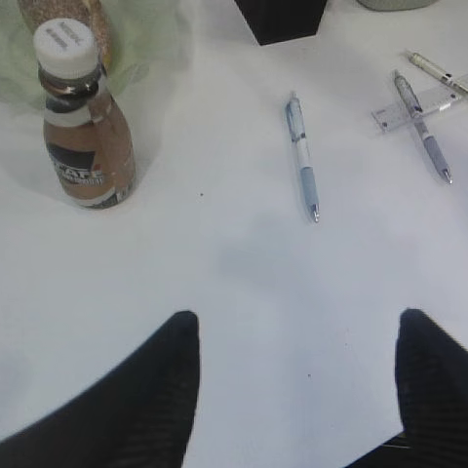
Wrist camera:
Quick one: depth of the bottle at (x=87, y=131) (cm)? 31.2 cm
What would you say the width of the bottle at (x=87, y=131) is (cm)? 4.7 cm
